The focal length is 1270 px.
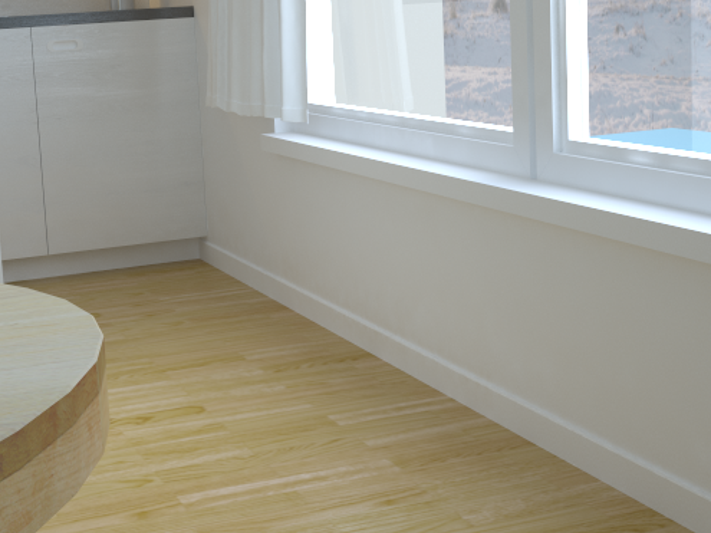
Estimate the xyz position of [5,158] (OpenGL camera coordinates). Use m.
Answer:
(-1.22, 0.37, -4.34)

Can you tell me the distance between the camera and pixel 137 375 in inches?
131

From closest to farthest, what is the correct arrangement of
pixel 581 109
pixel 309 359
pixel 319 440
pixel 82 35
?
pixel 581 109 → pixel 319 440 → pixel 309 359 → pixel 82 35

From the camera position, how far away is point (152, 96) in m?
4.52

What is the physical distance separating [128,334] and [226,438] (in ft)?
3.30

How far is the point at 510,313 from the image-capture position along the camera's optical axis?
279cm

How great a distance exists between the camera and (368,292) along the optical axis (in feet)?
11.3

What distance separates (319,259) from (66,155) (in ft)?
3.97

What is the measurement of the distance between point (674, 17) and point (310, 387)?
1328 millimetres

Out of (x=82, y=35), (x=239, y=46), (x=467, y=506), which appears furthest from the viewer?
(x=82, y=35)

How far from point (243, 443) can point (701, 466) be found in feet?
3.23

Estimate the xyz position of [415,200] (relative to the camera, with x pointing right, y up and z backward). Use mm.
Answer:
(145, 162, -3123)

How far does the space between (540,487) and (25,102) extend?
101 inches

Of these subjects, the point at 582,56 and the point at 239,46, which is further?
the point at 239,46

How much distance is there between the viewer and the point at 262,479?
2.59m

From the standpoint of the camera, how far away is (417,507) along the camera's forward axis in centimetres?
244

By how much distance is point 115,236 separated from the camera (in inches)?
179

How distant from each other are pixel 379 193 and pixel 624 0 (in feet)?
3.35

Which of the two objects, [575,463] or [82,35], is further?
[82,35]

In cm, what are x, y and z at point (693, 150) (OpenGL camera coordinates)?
(60, 21, -232)

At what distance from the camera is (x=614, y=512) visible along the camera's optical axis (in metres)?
2.40

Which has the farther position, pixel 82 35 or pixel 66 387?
pixel 82 35

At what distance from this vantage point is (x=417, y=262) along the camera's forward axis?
316cm
